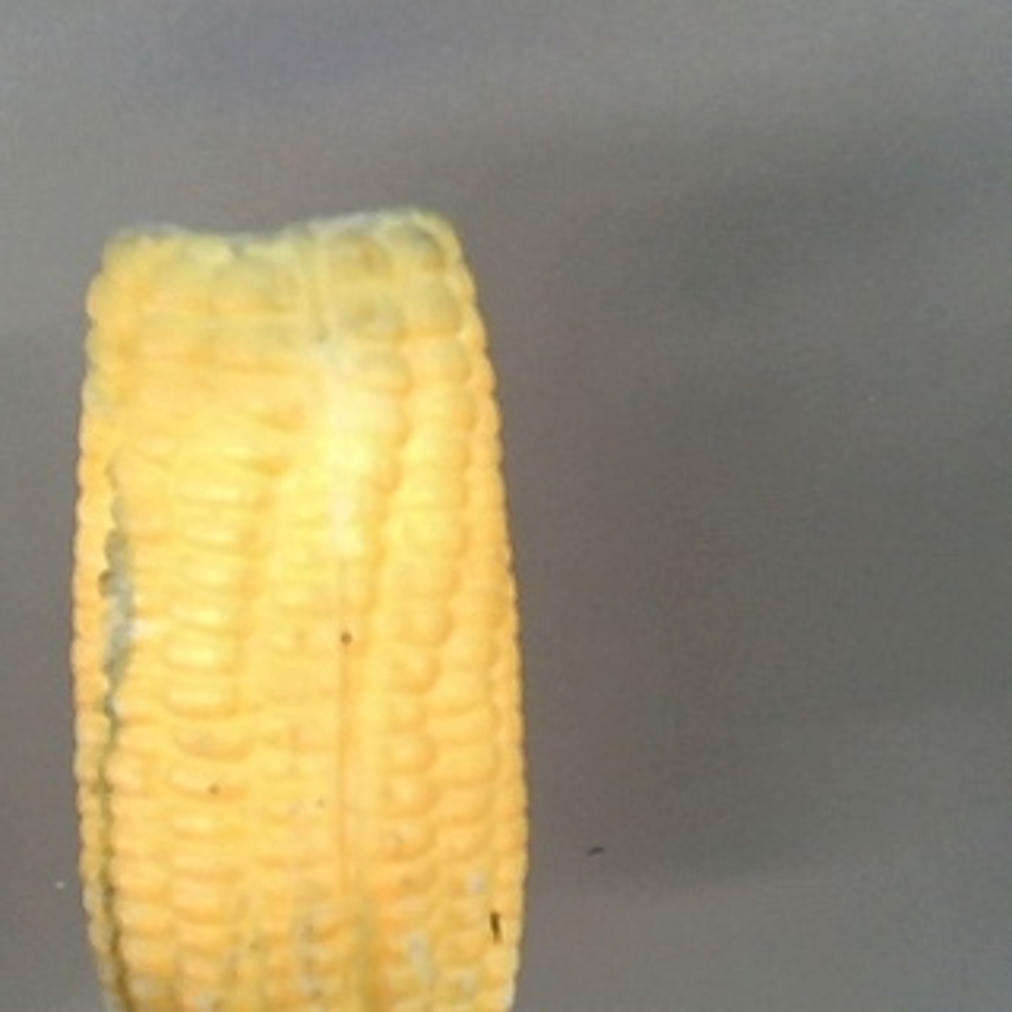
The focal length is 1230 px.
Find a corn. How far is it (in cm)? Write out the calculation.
Location: (292, 580)
Opposite edges: (82, 820), (521, 799)
Span in pixels = √((521 − 82)² + (820 − 799)²) = 440 px
Real span ≈ 4.4 cm
Depth = focal length × real span ÷ span in pixels = 1230 × 4.4 ÷ 440 = 12.3 cm
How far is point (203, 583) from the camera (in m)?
0.11
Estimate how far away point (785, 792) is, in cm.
30.6
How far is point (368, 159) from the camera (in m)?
0.24
